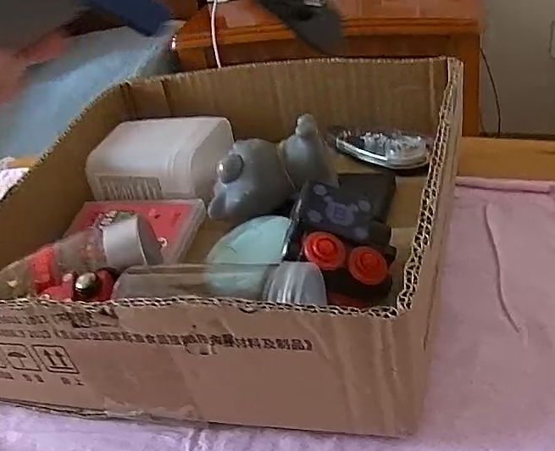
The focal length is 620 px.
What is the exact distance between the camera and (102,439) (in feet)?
0.936

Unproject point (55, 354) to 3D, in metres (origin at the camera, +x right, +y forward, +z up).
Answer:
(-0.102, 0.271, -0.054)

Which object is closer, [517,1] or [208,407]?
[208,407]

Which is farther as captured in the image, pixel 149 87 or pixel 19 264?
pixel 149 87

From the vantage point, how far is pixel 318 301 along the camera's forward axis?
25.6cm

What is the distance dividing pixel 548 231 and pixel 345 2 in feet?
2.342

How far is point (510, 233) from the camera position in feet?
1.150

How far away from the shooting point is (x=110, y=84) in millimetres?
914

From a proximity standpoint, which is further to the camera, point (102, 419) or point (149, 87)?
point (149, 87)

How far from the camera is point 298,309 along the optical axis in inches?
8.49

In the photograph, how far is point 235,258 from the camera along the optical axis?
0.311 meters

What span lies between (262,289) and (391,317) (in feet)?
0.252

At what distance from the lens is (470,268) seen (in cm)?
33.4

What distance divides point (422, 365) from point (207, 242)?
0.534ft

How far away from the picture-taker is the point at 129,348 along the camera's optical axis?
0.254 metres

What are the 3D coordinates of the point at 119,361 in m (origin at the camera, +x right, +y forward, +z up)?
(-0.069, 0.261, -0.055)

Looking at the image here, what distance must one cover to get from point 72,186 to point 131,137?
5.1 centimetres
